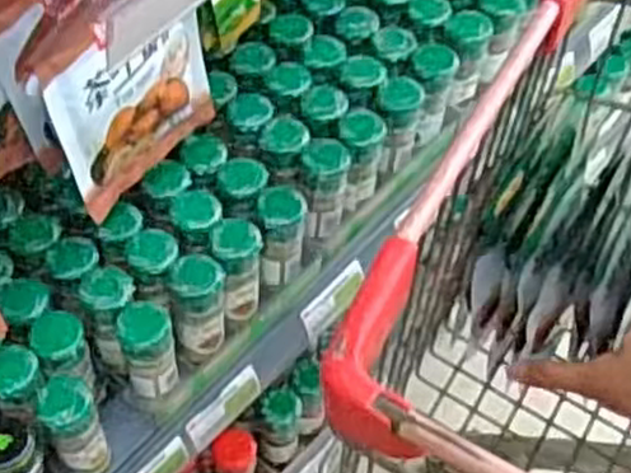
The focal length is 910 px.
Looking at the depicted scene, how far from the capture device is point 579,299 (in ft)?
2.00

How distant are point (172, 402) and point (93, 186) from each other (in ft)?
0.65

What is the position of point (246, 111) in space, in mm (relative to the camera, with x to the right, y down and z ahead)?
(-60, -105, 774)

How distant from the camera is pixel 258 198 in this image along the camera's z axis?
0.72 m

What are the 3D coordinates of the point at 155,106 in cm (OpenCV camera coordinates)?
(-11.1, -9.0, 62.6)

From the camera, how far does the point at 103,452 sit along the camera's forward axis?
0.67 meters

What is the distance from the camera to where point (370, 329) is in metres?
0.39

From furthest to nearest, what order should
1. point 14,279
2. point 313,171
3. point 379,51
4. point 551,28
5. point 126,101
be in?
point 379,51 → point 313,171 → point 14,279 → point 126,101 → point 551,28

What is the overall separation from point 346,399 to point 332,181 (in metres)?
0.41

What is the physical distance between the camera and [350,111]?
776 mm

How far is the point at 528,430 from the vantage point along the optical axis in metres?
0.67

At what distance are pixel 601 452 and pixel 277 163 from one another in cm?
33.5

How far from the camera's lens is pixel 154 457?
27.91 inches

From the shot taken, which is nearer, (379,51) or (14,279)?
(14,279)

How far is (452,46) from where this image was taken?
83.5 centimetres

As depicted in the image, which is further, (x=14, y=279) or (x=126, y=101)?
(x=14, y=279)

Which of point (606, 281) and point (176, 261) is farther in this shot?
point (176, 261)

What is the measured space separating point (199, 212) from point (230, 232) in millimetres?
32

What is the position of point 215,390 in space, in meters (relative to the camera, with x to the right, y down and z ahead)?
(-0.083, 0.128, 0.740)

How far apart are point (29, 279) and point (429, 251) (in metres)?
0.30

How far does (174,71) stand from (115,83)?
64mm

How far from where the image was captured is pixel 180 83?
2.085ft

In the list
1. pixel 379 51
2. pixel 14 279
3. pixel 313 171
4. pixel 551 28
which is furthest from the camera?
pixel 379 51
